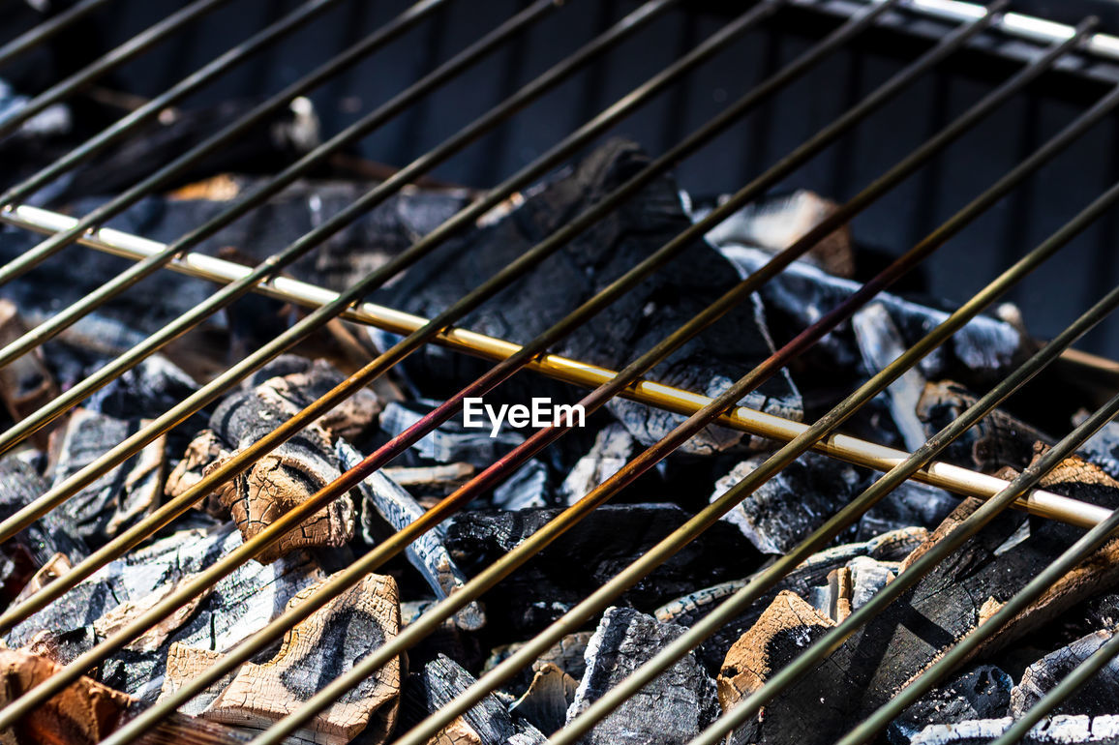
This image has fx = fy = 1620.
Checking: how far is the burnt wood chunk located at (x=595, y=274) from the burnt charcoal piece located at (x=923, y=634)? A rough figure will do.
106 millimetres
